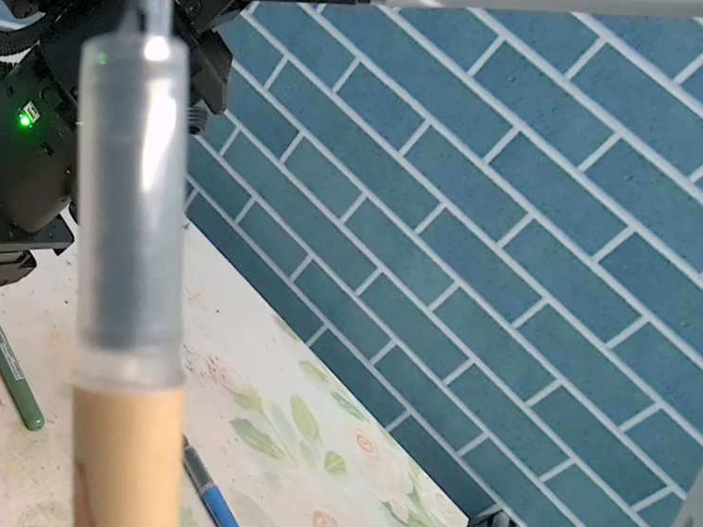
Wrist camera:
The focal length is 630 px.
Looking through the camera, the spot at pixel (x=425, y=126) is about 28 inches away.
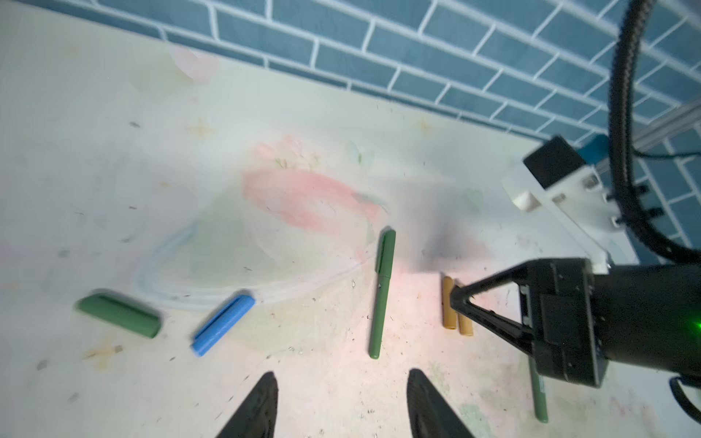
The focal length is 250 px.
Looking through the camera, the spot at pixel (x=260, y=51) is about 13 inches away.
